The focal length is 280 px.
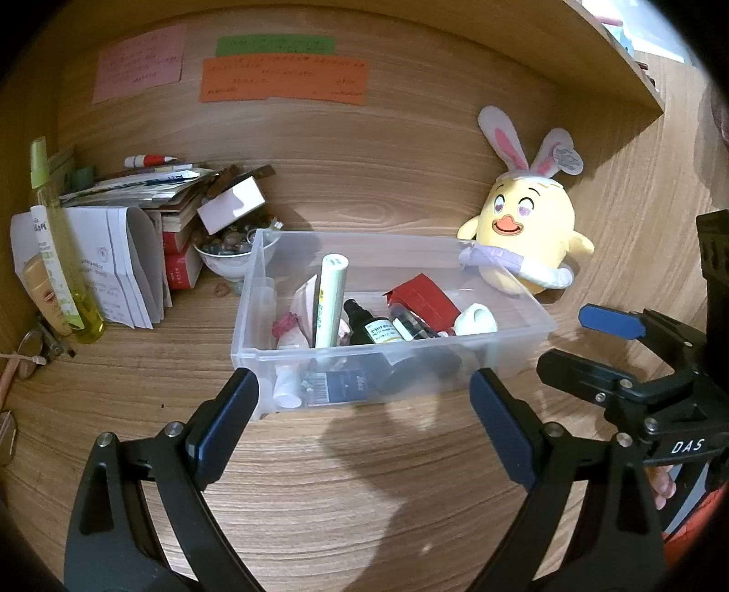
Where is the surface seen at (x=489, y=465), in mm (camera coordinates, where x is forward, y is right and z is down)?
(173, 97, 133)

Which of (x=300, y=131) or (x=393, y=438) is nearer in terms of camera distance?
(x=393, y=438)

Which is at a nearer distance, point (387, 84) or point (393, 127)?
point (387, 84)

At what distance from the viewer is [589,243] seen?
25.4cm

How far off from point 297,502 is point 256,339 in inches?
4.54

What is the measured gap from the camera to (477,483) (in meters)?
0.16

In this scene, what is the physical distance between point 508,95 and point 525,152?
0.342ft

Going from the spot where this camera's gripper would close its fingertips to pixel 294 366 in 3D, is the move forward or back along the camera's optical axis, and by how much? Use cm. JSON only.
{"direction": "forward", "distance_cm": 2.4}

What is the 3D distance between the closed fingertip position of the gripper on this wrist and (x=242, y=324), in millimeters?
81

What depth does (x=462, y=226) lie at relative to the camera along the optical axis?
1.404 ft

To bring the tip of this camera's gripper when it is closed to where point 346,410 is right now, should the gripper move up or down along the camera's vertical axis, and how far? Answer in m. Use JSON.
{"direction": "down", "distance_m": 0.056}

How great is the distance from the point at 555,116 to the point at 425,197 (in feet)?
0.95

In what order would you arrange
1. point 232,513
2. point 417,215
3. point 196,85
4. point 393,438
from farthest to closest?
1. point 417,215
2. point 196,85
3. point 393,438
4. point 232,513

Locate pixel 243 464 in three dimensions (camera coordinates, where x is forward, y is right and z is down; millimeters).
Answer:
(154, -83, 117)

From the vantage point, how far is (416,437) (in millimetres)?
193

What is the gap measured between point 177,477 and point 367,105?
14.97 inches

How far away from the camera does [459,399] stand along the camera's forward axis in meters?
0.23

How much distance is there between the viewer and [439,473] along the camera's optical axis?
168 mm

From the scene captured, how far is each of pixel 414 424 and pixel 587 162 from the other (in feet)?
1.40

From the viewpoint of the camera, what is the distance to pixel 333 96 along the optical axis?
279mm

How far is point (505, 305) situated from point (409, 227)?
7.87 inches

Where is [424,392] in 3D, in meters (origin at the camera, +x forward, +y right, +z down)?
(0.219, 0.050, 0.081)

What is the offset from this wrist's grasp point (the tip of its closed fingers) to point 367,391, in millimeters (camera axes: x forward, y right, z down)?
(65, 3, 36)

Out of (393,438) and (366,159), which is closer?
(393,438)

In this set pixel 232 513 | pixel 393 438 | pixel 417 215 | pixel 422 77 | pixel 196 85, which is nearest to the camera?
pixel 232 513

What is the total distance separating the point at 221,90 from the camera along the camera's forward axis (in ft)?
0.78

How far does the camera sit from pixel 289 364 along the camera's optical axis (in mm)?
153
